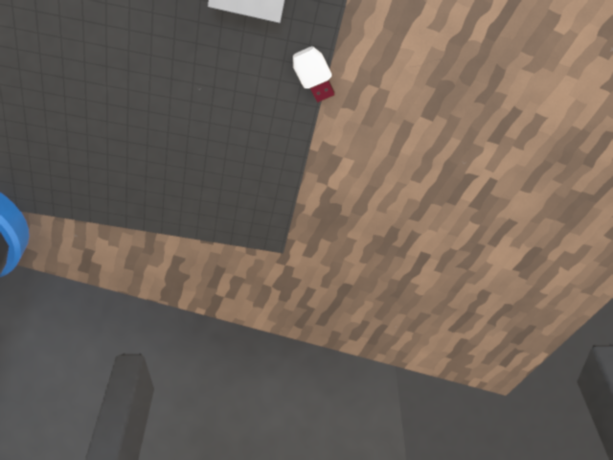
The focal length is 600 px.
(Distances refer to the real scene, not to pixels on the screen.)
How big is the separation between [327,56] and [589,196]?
0.21 meters

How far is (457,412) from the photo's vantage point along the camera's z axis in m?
1.85

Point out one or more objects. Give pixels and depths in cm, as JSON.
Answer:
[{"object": "plug", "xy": [313, 73], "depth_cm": 35.9}]

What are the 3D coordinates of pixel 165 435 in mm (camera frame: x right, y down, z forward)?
(-154, 223, 657)

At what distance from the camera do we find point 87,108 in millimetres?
386

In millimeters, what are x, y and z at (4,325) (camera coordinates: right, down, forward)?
(-339, 107, 677)

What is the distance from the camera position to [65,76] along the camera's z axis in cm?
37.1

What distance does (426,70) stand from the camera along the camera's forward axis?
0.37m

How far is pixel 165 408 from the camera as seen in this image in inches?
26.76

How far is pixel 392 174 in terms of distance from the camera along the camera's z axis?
1.369 ft

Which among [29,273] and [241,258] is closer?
[241,258]

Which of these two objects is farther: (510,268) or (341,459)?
(341,459)

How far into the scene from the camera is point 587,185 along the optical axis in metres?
0.42

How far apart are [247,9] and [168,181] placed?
0.16m

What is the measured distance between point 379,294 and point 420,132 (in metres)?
0.15

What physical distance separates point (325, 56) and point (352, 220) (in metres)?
0.13

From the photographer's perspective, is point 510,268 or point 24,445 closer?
point 510,268

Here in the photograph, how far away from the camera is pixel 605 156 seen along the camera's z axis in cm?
40.5
